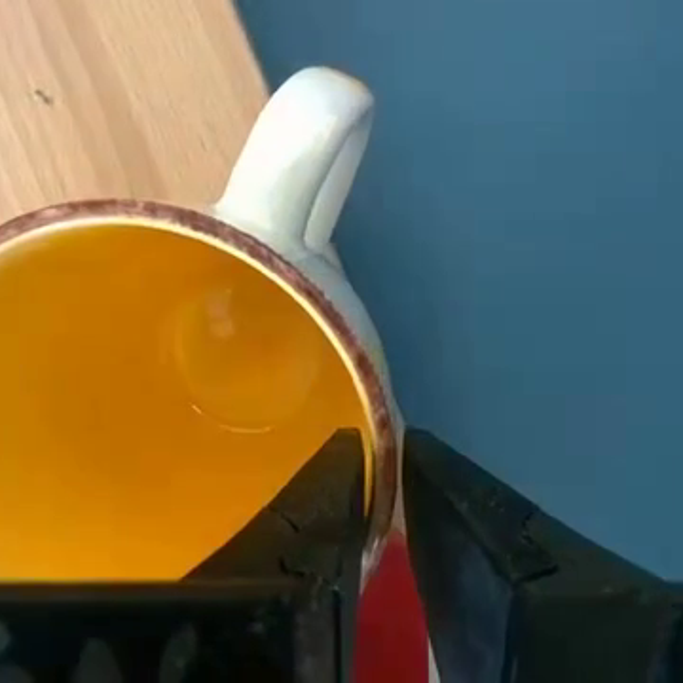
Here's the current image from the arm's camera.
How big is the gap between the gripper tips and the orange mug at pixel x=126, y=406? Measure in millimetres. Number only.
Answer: 67
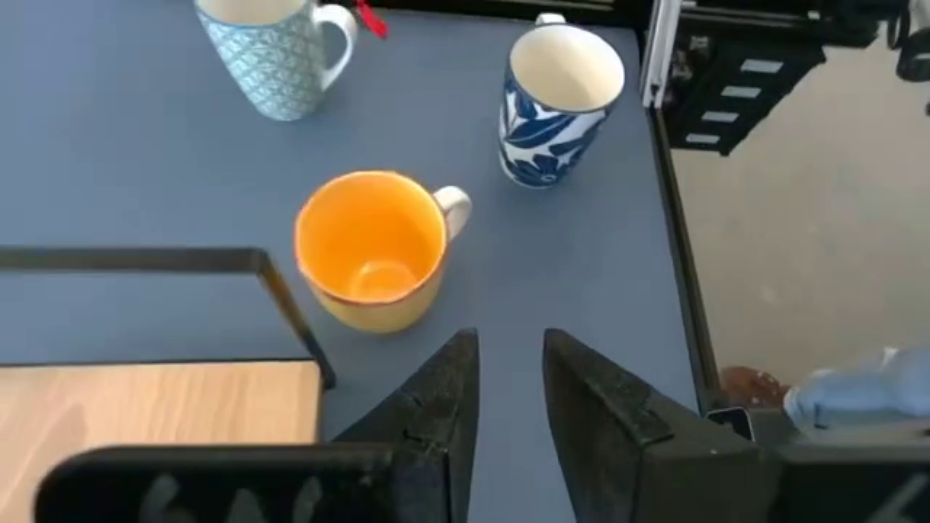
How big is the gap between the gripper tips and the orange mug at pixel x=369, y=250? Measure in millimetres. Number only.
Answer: 245
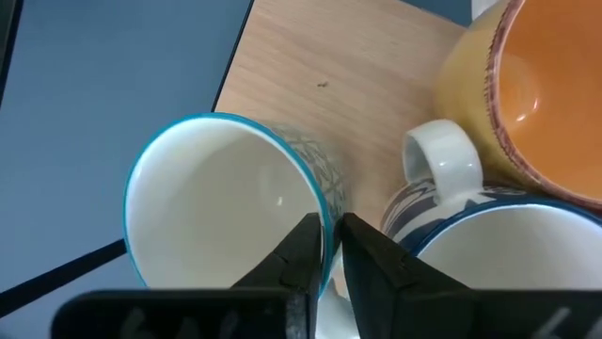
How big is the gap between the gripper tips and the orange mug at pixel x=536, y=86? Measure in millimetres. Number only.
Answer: 165
